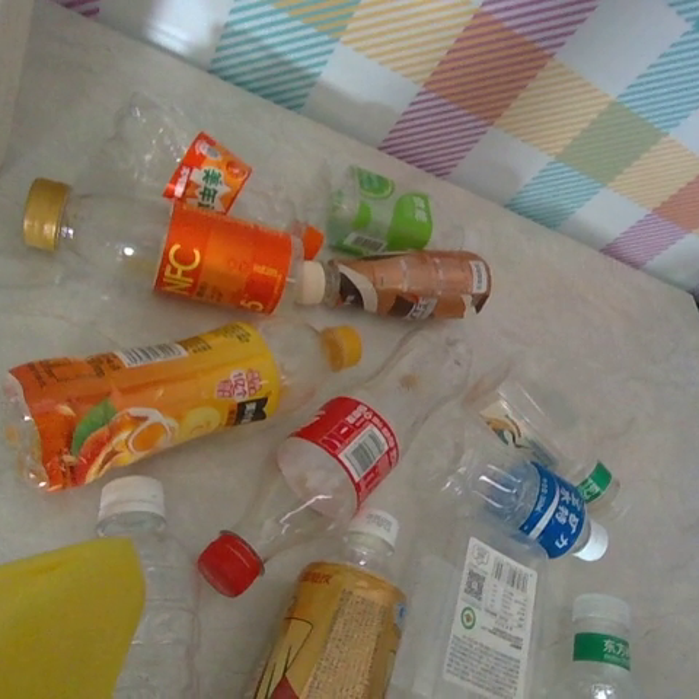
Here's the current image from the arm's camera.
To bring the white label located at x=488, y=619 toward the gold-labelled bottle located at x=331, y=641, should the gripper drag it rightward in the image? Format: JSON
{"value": "no"}

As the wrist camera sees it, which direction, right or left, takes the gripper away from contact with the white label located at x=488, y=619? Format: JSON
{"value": "left"}

